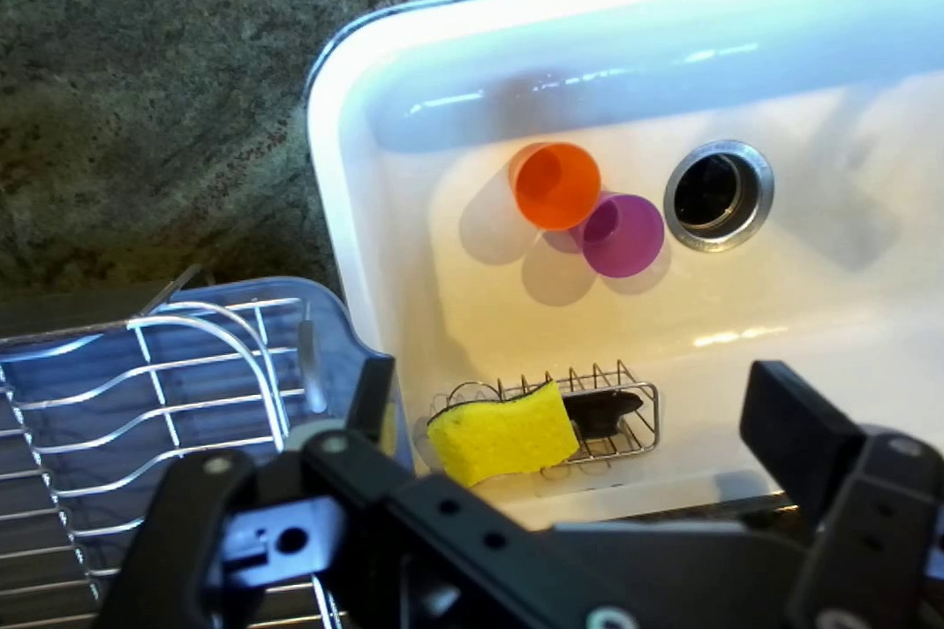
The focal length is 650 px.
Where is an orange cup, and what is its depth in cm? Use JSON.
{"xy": [556, 186], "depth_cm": 58.9}
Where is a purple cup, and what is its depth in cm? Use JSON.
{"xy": [623, 237], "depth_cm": 61.2}
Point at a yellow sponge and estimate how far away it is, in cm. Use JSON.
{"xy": [506, 435], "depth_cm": 54.7}
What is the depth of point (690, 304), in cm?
69.5
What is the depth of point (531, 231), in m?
0.658
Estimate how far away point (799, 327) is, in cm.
69.5
